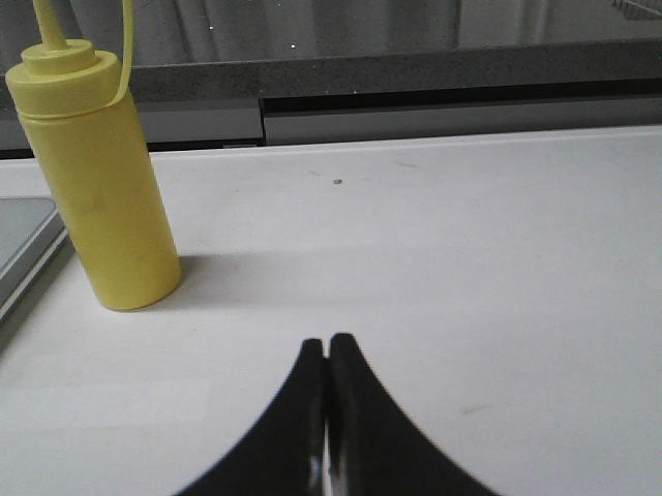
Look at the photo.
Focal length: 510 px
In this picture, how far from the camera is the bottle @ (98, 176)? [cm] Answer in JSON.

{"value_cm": 29.4}

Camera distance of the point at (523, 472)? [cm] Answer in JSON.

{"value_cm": 24.6}

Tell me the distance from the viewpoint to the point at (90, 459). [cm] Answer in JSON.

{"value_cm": 26.5}

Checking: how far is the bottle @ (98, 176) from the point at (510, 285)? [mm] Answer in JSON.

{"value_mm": 276}

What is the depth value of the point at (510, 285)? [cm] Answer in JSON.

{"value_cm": 35.9}

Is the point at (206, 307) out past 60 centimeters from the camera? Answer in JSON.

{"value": false}

